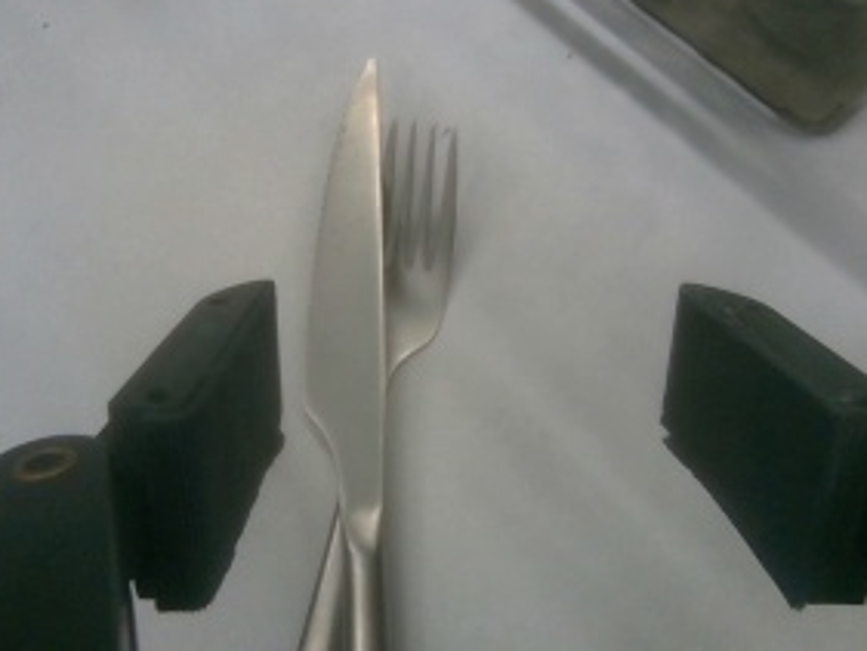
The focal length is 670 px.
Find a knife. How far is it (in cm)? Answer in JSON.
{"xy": [347, 303], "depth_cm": 17.4}
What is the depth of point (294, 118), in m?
0.21
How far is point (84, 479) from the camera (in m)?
0.06
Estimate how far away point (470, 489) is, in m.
0.17
